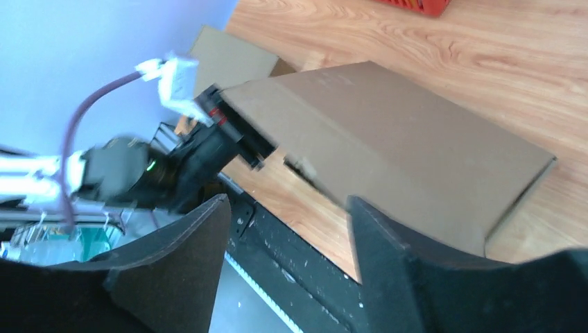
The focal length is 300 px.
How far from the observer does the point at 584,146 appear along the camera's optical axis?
33.3cm

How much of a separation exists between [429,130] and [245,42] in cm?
41.9

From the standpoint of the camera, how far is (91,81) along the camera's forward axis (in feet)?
2.065

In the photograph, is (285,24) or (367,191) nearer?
(367,191)

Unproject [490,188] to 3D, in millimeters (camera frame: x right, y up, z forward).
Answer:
(159, -19, 235)

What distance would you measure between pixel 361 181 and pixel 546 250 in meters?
0.277

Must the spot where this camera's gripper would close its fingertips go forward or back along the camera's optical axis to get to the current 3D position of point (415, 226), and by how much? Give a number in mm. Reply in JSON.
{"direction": "forward", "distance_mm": 49}

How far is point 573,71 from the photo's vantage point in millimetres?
351

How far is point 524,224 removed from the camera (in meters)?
0.349

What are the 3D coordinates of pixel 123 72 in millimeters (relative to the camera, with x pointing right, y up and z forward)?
(-378, 208, 667)

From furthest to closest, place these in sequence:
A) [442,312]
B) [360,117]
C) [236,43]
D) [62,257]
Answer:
[62,257] → [236,43] → [360,117] → [442,312]

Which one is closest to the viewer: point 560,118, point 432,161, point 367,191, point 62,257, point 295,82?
point 367,191

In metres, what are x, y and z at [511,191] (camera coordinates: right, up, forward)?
(0.177, -0.021, 0.237)

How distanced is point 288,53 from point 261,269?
41.7 centimetres

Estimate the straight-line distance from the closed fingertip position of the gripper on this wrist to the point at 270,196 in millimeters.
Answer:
410

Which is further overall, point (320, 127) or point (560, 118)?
point (560, 118)

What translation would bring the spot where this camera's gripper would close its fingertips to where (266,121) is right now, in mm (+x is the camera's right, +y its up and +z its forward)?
(-16, 57, 119)

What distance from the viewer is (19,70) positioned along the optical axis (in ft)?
1.776

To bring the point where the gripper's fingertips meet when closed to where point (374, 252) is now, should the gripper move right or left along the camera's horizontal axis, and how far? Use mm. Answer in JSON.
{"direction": "right", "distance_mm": 34}

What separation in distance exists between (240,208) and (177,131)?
0.996 ft

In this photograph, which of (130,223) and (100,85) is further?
(130,223)

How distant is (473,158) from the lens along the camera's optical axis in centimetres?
26.6

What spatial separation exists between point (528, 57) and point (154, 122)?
2.539ft

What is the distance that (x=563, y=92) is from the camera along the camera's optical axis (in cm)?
35.2

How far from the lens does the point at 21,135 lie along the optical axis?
586mm

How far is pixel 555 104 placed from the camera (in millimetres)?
354

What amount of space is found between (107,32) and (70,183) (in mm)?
409
